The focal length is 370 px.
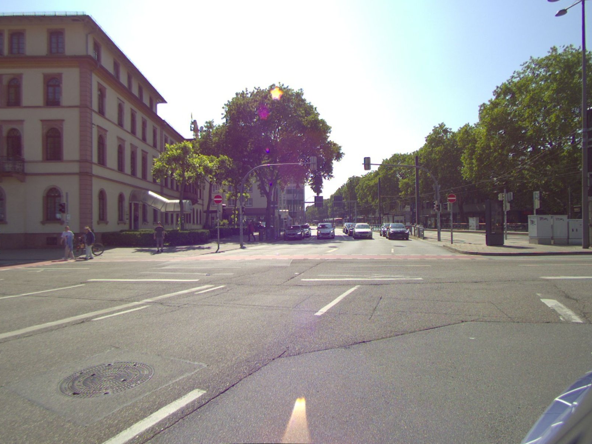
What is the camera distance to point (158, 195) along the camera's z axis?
40.3 meters

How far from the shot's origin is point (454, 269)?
36.8 ft

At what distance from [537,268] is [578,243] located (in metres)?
14.3

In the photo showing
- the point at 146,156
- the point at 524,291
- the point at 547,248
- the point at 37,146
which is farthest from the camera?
the point at 146,156

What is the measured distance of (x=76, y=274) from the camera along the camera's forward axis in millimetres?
11366

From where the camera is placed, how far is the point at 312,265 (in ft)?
42.3

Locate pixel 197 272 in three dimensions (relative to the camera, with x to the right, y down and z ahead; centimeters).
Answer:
(-316, 156, 1151)

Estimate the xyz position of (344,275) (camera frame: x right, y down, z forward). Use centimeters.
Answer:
(130, 142, 1021)

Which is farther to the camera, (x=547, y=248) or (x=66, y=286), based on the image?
(x=547, y=248)

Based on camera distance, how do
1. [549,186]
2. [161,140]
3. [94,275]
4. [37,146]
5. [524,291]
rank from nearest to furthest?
[524,291], [94,275], [37,146], [161,140], [549,186]

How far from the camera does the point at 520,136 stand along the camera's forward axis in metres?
47.1

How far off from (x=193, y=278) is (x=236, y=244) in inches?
708

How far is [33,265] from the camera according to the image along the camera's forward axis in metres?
15.2

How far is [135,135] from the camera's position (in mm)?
33709

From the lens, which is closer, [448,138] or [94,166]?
[94,166]

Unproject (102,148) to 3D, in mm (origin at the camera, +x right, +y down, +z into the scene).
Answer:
(-15192, -5521, 27784)

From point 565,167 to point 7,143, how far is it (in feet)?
180

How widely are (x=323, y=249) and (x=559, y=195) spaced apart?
1859 inches

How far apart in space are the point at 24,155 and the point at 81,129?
437 centimetres

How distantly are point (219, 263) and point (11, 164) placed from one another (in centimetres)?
2049

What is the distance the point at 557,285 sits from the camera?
846 cm

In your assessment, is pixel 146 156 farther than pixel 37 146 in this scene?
Yes

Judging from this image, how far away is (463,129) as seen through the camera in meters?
56.5
